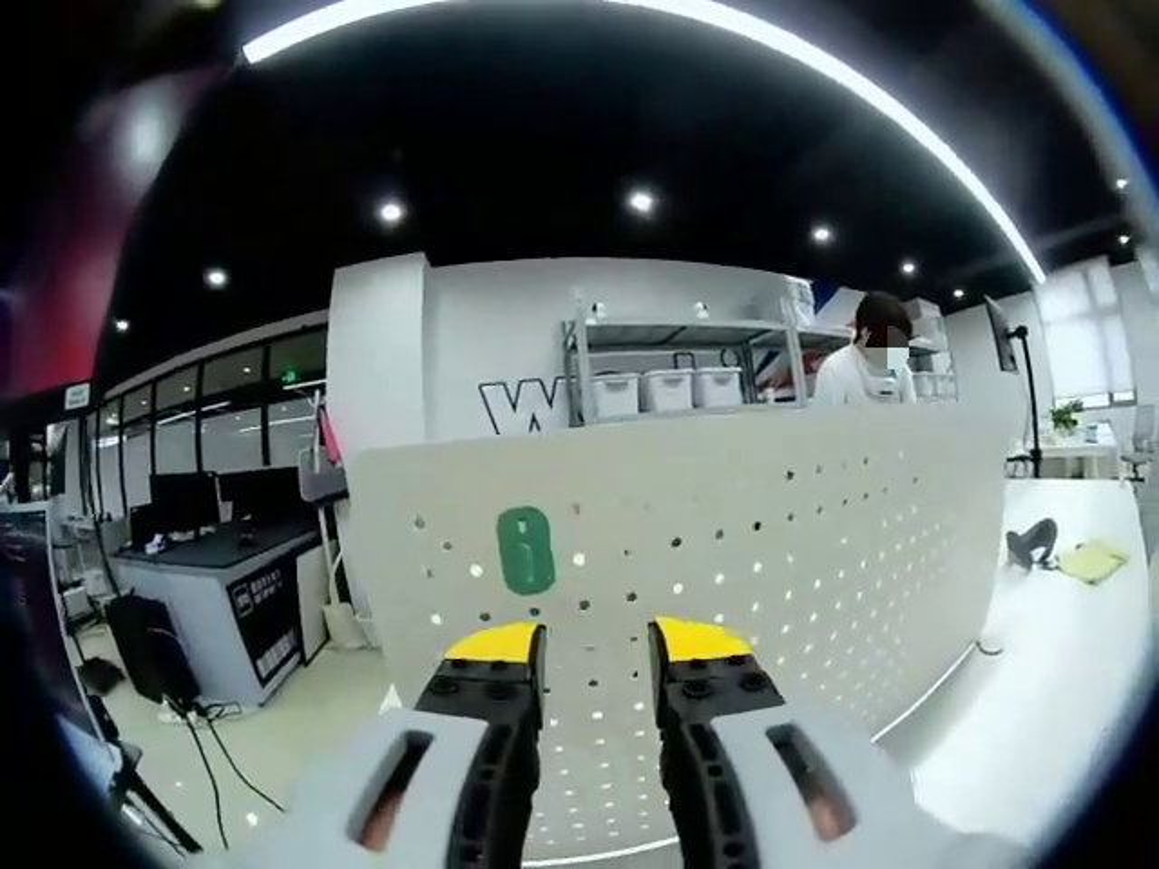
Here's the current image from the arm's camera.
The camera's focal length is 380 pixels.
> Does the green hook measure less than 1.3 cm from side to side? Write 1 for yes and 0 for no.
0
> What's the depth to the green hook, in centimeters? Tell me briefly.
Its depth is about 18.0 cm.
